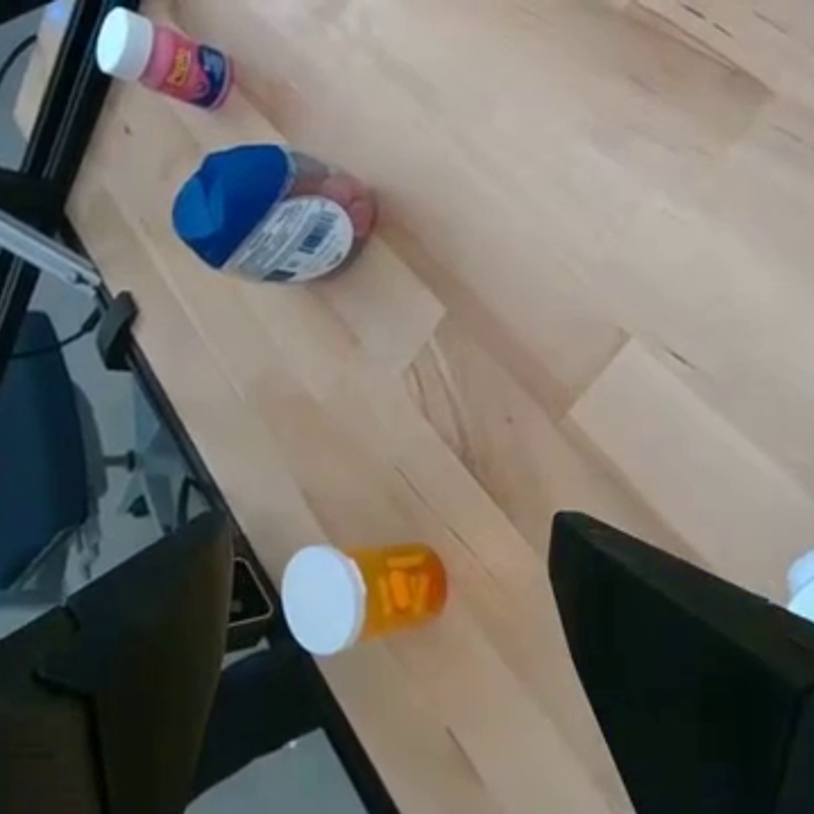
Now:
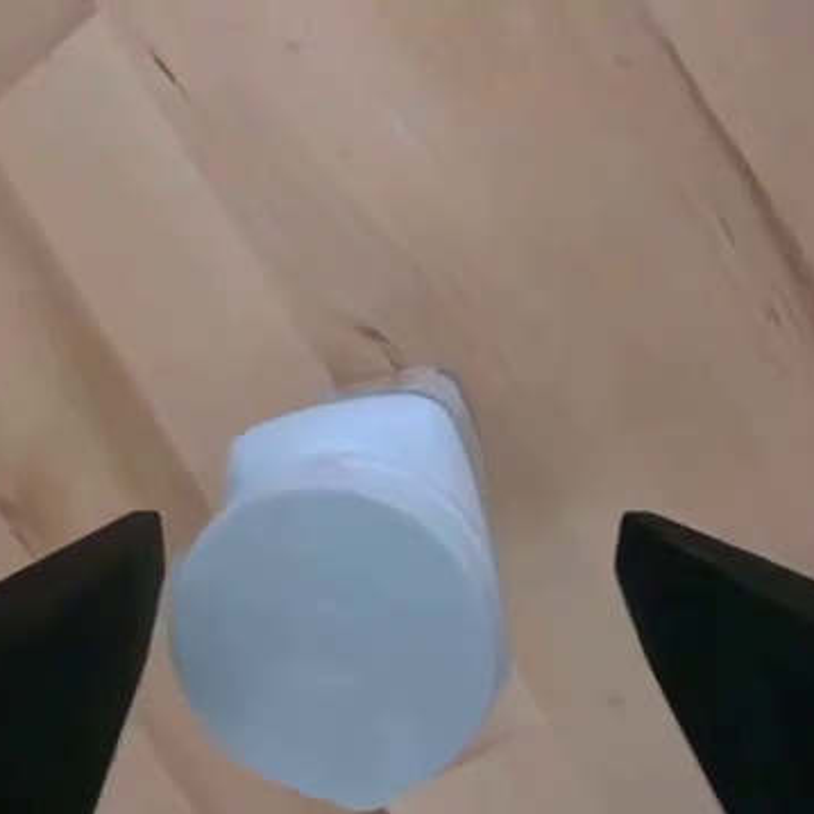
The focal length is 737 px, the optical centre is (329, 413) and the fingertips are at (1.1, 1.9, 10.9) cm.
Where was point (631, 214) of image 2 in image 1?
out of view
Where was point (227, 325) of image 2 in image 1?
[759, 506]
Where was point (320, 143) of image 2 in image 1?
[805, 381]
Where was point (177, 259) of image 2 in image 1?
[715, 471]
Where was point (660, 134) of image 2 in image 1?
out of view
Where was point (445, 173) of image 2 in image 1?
out of view
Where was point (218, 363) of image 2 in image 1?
[757, 532]
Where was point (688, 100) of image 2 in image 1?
out of view
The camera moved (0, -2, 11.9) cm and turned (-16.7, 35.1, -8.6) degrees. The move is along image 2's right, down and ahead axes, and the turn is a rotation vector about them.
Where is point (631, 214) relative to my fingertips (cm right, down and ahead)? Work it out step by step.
Match in image 1: out of view, so can't triangulate
Depth ≈ 14.9 cm
Right of the camera = (x − centre x) × depth / focal length = (631 − 329) × 14.9 / 737 = 6.1 cm
Down from the camera = (y − centre y) × depth / focal length = (214 − 413) × 14.9 / 737 = -4.0 cm
Offset = (right, down, depth) − fingertips = (6.1, -4.0, 14.9) − (1.1, 1.9, 10.9) = (5.0, -5.9, 4.0) cm
Between the fingers? no
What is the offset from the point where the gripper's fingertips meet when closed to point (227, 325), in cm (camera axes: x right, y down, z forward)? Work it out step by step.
Match in image 1: (759, 506)
Lens distortion: small, but the point shifts too little to triangulate reliably
Depth ≈ 16.9 cm
Right of the camera = (x − centre x) × depth / focal length = (227 − 329) × 16.9 / 737 = -2.3 cm
Down from the camera = (y − centre y) × depth / focal length = (325 − 413) × 16.9 / 737 = -2.0 cm
Offset = (right, down, depth) − fingertips = (-2.3, -2.0, 16.9) − (1.1, 1.9, 10.9) = (-3.4, -3.9, 6.0) cm
Between the fingers? no
